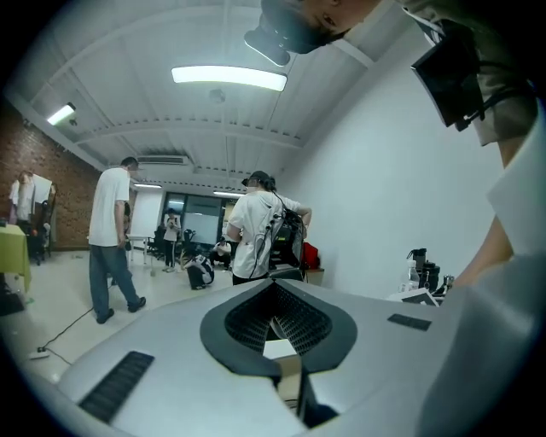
point (x=201, y=118) camera range:
1.65 m.
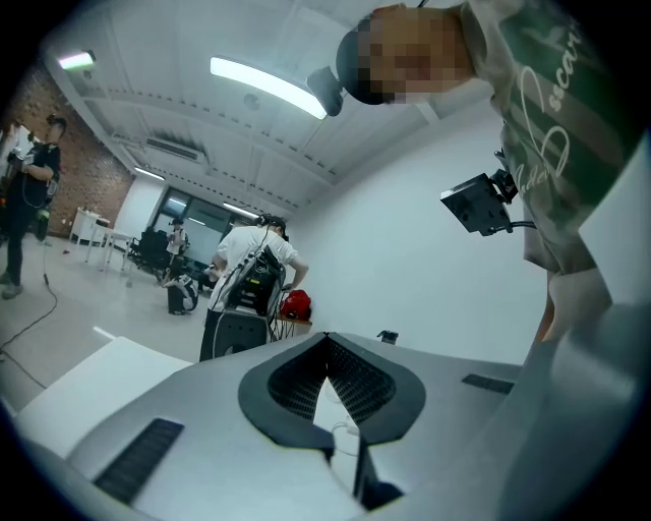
point (x=452, y=287) camera range:
0.62 m.
